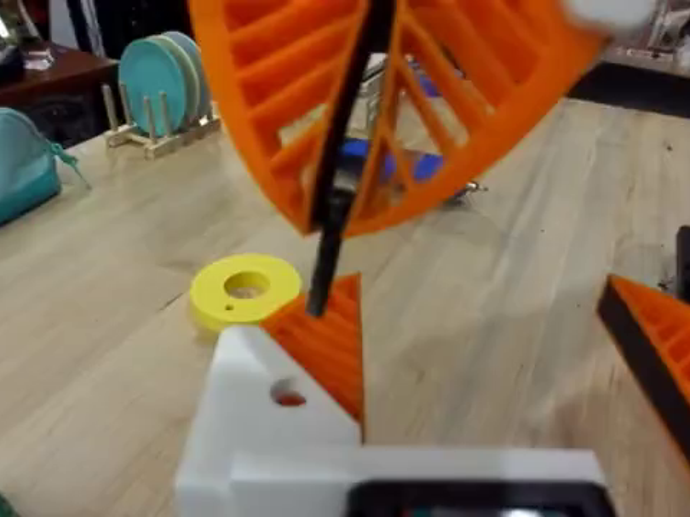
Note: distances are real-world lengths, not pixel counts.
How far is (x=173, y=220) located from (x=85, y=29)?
98.02 inches

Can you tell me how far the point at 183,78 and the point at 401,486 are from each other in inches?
25.21

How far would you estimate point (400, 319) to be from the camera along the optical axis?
423 millimetres

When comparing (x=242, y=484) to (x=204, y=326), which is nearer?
(x=242, y=484)

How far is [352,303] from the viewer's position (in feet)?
0.459

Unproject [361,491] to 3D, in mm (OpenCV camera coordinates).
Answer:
(3, 40, 90)

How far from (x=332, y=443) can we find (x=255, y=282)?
36.0 centimetres

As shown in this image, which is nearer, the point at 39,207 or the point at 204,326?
the point at 204,326

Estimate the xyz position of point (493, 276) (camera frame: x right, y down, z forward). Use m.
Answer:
(0.136, 0.016, 0.473)

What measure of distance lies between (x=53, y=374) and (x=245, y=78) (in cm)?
32.0

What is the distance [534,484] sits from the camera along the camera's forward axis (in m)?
0.093

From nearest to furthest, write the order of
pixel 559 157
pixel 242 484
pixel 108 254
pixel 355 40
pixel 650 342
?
pixel 242 484 → pixel 355 40 → pixel 650 342 → pixel 108 254 → pixel 559 157

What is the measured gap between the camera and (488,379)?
1.220 ft

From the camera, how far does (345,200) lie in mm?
133

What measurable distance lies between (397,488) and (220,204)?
1.648 feet

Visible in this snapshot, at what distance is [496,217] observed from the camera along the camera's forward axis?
0.557m

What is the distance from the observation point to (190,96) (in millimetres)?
655

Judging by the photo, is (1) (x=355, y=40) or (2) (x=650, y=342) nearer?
(1) (x=355, y=40)

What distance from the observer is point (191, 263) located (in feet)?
1.570

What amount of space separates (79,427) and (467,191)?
1.478ft

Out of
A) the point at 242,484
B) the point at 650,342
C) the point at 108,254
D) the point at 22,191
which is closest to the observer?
the point at 242,484

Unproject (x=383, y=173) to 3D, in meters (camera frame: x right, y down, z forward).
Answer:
(0.009, -0.021, 0.126)

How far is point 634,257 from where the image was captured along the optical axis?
503mm
